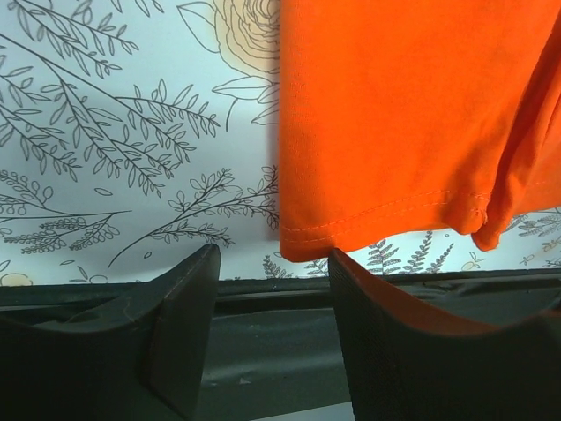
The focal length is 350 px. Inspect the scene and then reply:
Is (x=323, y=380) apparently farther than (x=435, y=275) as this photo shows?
Yes

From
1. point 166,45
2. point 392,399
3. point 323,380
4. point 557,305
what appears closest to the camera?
point 392,399

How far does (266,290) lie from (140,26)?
0.128m

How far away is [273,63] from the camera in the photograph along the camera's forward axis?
11.2cm

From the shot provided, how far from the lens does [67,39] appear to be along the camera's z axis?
0.305 ft

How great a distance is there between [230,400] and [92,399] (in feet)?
0.645

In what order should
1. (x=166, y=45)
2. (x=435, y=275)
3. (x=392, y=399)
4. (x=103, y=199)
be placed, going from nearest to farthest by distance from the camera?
(x=392, y=399) → (x=166, y=45) → (x=103, y=199) → (x=435, y=275)

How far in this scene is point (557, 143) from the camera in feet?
0.488

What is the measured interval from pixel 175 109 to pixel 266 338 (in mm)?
143

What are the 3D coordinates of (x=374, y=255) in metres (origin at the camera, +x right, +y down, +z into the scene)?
(0.050, 0.024, 0.184)

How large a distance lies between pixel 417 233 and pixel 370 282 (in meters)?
0.094

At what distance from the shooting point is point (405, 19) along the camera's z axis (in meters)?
0.113

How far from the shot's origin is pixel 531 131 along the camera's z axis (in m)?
0.133

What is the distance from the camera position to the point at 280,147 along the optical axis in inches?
4.99

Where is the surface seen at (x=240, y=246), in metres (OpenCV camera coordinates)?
(-0.018, 0.016, 0.154)

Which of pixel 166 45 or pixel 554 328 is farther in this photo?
pixel 166 45

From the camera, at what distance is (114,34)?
95 millimetres

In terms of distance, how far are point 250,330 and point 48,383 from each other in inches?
6.10

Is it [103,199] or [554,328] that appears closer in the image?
[554,328]

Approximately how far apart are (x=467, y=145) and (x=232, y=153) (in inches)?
3.77

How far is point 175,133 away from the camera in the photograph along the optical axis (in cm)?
11.7

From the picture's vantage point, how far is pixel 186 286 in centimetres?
10.3

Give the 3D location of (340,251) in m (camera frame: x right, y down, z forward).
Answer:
(0.024, 0.017, 0.141)
